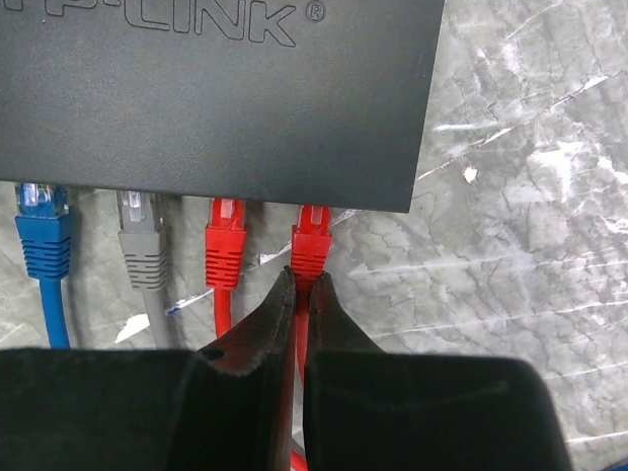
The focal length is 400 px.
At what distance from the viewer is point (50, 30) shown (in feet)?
0.33

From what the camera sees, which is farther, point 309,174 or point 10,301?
point 10,301

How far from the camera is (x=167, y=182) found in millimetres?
114

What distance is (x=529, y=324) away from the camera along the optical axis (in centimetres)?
17.3

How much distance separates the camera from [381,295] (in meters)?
0.16

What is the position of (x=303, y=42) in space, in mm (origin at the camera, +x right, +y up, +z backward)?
(-3, 53, -108)

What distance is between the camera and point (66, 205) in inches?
5.12

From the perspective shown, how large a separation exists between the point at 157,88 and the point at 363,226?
84 millimetres

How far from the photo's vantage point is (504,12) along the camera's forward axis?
0.14 metres

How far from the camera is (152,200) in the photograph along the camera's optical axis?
127 mm

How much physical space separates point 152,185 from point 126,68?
0.103ft

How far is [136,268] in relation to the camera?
0.13 metres

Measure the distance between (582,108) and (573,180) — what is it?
0.03 meters

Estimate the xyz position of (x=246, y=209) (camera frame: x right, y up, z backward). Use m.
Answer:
(-0.025, 0.010, -0.146)

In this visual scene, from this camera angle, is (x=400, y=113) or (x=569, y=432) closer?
(x=400, y=113)

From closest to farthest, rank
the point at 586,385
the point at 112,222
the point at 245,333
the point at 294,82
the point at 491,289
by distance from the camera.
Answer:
the point at 245,333 → the point at 294,82 → the point at 112,222 → the point at 491,289 → the point at 586,385

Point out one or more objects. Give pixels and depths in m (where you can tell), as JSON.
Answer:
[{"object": "plug", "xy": [312, 243], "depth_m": 0.135}, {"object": "cable", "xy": [299, 340]}, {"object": "switch", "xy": [212, 103], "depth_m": 0.109}]
